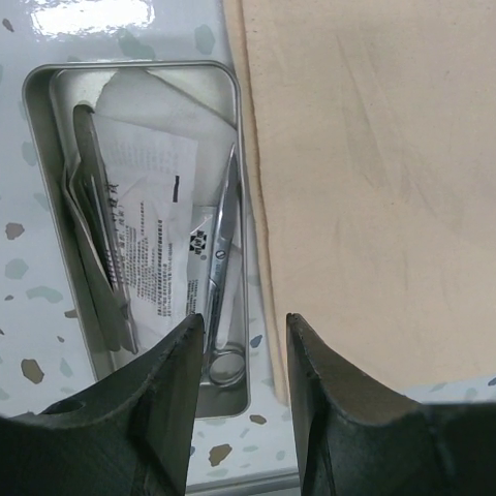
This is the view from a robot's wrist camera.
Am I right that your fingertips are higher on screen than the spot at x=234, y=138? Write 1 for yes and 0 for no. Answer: 0
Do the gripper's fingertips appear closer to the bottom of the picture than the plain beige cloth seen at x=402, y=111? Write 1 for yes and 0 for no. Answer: 1
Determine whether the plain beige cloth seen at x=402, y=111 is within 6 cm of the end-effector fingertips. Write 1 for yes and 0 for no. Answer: 0
